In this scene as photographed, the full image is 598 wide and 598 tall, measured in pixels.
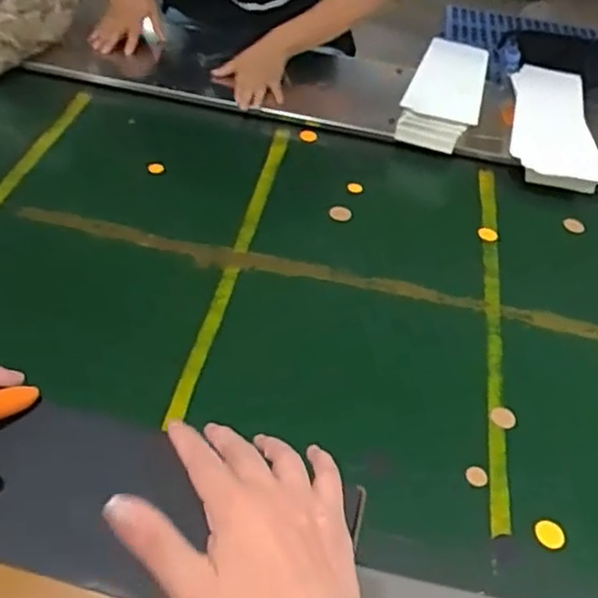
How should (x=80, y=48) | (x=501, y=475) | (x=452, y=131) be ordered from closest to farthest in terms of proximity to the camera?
1. (x=501, y=475)
2. (x=452, y=131)
3. (x=80, y=48)

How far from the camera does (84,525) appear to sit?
39.9 cm

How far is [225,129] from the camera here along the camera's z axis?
1.25m

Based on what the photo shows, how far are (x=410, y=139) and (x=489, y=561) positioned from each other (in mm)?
747

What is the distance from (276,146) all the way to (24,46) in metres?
0.48

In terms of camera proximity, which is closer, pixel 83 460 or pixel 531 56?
pixel 83 460

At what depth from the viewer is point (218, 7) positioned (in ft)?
4.77

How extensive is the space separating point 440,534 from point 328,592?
36.6 centimetres

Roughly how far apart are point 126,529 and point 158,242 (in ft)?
2.12

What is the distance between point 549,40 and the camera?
1417 mm

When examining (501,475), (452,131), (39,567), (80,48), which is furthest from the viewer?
(80,48)

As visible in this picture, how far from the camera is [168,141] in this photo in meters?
1.29

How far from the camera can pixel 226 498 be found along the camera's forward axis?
14.64 inches

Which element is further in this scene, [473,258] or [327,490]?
[473,258]

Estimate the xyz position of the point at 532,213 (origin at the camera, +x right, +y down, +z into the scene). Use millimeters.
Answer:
(386, -141, 1108)

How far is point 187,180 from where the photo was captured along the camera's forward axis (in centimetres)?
134.1

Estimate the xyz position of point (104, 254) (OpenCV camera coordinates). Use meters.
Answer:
(-0.261, -0.060, 0.921)

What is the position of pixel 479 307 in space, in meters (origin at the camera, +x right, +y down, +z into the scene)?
(0.246, 0.011, 0.916)

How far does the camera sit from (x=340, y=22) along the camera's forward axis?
1.37 metres

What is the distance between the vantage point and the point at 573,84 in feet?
4.42

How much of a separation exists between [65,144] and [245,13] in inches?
18.62

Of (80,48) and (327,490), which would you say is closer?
(327,490)

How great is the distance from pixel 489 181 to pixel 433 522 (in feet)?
2.15
